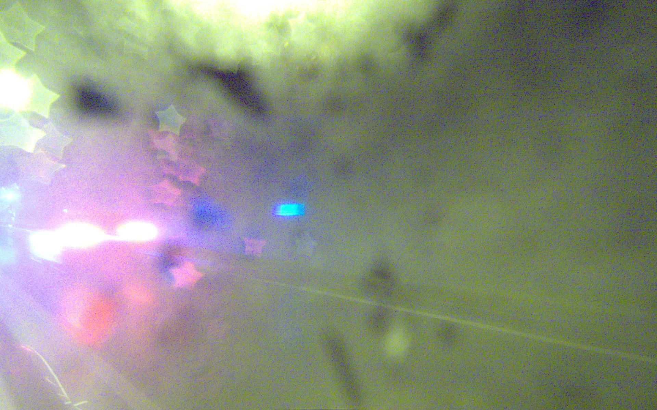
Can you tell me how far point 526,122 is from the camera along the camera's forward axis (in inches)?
212

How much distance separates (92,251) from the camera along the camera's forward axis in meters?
6.71

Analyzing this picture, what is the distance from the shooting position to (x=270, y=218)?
9.46 metres

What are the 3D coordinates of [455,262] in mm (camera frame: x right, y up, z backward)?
(2301, -1000, -5965)

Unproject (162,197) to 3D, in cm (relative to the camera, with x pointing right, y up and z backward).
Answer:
(-665, 24, -1411)

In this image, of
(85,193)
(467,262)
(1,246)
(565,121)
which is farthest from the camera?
(85,193)

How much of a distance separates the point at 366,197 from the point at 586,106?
394 centimetres

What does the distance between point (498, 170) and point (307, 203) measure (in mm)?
4429

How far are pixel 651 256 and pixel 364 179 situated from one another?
461 cm

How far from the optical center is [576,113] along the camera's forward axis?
4996 mm

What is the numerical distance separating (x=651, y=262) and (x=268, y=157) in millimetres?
7900

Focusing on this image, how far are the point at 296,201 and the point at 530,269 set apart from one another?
5.38 meters

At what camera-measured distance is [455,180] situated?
6.15 meters

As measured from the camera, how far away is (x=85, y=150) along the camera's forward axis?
59.4 ft

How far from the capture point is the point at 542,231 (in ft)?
17.2

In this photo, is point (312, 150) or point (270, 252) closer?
point (312, 150)

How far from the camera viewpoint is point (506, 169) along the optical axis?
559 cm

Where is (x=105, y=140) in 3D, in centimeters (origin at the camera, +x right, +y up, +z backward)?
(-1008, 285, -1582)

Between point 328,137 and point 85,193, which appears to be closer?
point 328,137

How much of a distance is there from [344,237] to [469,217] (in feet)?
9.03

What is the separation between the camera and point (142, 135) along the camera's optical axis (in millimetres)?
13917

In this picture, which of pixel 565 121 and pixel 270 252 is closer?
pixel 565 121

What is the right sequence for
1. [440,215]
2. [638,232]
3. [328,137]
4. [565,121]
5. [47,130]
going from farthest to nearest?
1. [47,130]
2. [328,137]
3. [440,215]
4. [565,121]
5. [638,232]
